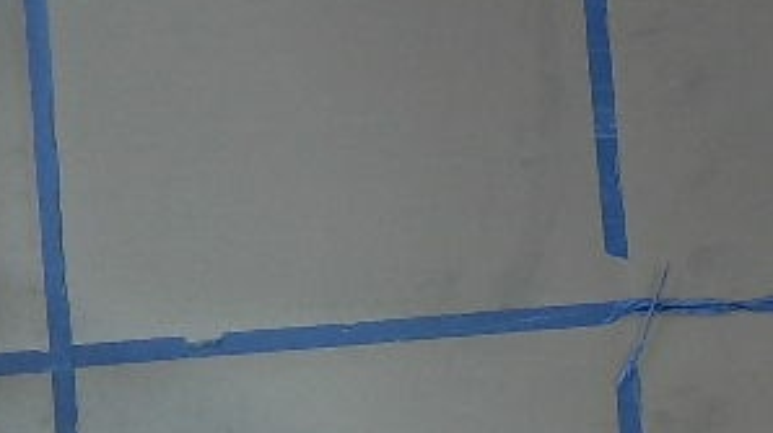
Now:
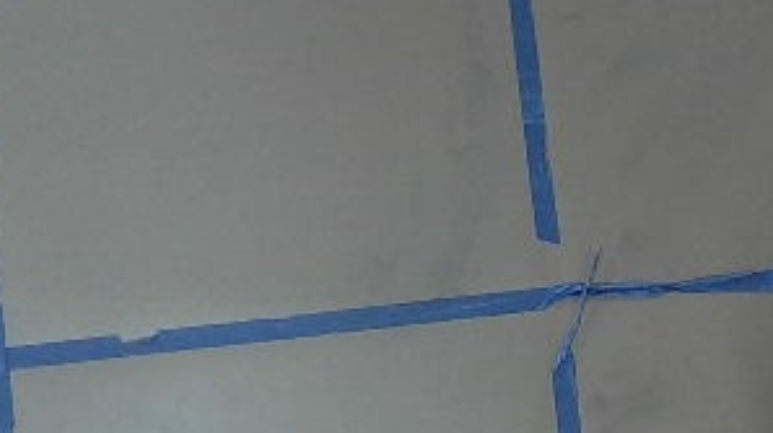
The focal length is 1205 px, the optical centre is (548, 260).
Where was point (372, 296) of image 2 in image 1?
[438, 306]
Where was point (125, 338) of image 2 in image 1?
[191, 339]
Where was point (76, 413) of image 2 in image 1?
[139, 413]
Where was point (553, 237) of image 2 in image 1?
[621, 251]
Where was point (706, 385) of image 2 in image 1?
[771, 405]
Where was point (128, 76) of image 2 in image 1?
[202, 78]
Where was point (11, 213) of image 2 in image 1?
[81, 212]
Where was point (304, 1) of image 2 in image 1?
[380, 8]
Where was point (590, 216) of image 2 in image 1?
[659, 232]
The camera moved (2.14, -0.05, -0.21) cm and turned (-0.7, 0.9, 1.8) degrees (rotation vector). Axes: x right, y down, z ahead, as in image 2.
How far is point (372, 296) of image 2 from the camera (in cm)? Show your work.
In image 1: (438, 306)
Lens distortion: small
Without the rotation = (438, 306) rotated by (0.7, -0.9, -1.8) degrees = (420, 295)
Shift in x = 420 - 372 = 48 px
Pixels from centre = 420 - 548 = -128 px
Depth = (focal length * move right - pixels from centre * move ahead) / shift = (1205 * 2.14 - (-128) * (-0.21)) / 48 = (2578.7 - 26.88) / 48 = 2551.82 / 48 = 53.2 cm
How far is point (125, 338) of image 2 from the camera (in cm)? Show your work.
In image 1: (191, 339)
Lens distortion: small
Without the rotation = (191, 339) rotated by (0.7, -0.9, -1.8) degrees = (173, 336)
Shift in x = 173 - 125 = 48 px
Pixels from centre = 173 - 548 = -375 px
Depth = (focal length * move right - pixels from centre * move ahead) / shift = (1205 * 2.14 - (-375) * (-0.21)) / 48 = (2578.7 - 78.75) / 48 = 2499.95 / 48 = 52.1 cm
